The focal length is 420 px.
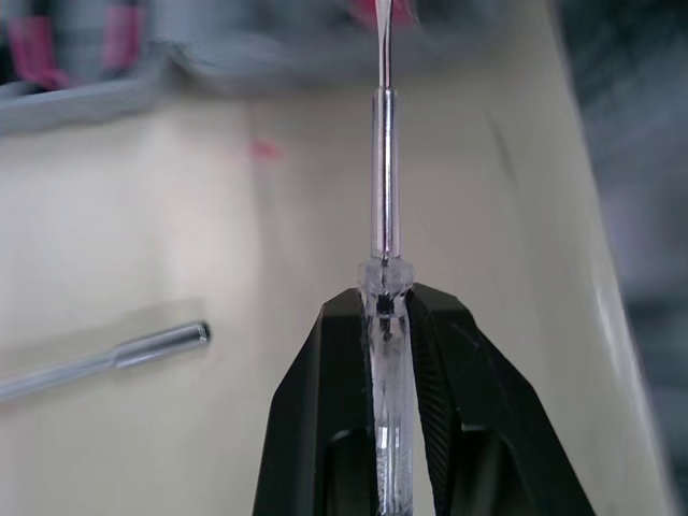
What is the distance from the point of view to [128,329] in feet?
0.475

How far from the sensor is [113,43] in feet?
0.495

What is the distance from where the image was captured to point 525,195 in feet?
0.494

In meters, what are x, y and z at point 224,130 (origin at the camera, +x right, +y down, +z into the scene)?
(-0.046, -0.048, 0.157)

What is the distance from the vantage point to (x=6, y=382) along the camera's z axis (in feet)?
0.468

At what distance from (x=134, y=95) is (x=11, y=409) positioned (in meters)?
0.119

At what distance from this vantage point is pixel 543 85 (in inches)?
6.21

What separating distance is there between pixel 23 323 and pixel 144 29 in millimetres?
114

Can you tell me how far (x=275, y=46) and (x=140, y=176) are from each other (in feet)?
0.225

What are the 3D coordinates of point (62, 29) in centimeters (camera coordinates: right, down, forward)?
(-10.4, -8.4, 15.1)

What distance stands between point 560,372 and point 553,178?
68 mm

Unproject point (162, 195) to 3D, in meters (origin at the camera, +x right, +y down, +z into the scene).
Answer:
(-0.068, -0.024, 0.155)

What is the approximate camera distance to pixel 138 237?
6.00 inches

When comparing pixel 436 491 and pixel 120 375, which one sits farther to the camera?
pixel 120 375

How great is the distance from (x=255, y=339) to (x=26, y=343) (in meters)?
0.081

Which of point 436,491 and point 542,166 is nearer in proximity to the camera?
point 436,491

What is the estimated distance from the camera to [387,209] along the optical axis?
0.339 ft

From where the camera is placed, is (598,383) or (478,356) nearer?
(478,356)

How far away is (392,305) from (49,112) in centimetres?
15.3

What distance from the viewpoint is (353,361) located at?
0.070 meters

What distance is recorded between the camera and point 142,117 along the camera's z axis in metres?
0.159
